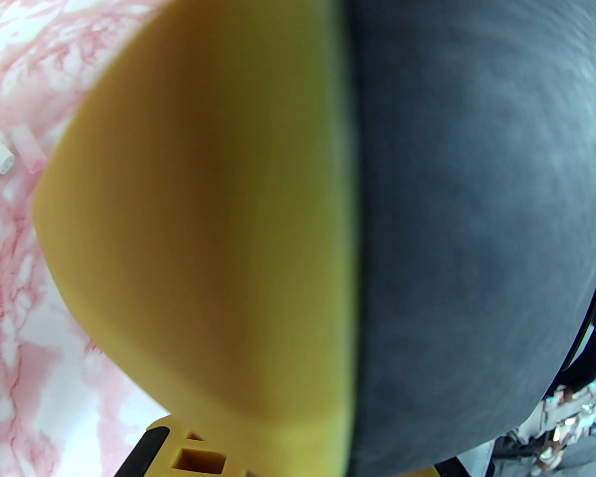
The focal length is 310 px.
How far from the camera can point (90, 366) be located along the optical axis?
14.4 centimetres

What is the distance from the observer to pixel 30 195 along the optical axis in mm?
144

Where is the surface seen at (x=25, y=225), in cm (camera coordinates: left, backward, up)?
(16.2, -13.8, 0.9)

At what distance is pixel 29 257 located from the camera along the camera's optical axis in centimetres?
13.7

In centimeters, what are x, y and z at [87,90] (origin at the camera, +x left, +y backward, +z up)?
(15.6, -18.2, 11.6)

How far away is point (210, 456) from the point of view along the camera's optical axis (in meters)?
0.060

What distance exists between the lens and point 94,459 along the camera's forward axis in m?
0.122

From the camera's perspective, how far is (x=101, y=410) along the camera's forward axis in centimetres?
13.9

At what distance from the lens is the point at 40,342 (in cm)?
12.8

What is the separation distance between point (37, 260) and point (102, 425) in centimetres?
10.7

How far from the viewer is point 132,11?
0.220 m

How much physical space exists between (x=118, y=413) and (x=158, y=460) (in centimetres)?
13.3

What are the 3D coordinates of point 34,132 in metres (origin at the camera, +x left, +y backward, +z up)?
(0.177, -0.150, 0.074)

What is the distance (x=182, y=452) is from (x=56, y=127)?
0.712 feet

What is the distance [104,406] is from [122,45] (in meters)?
0.286

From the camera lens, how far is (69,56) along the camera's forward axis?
6.81 inches
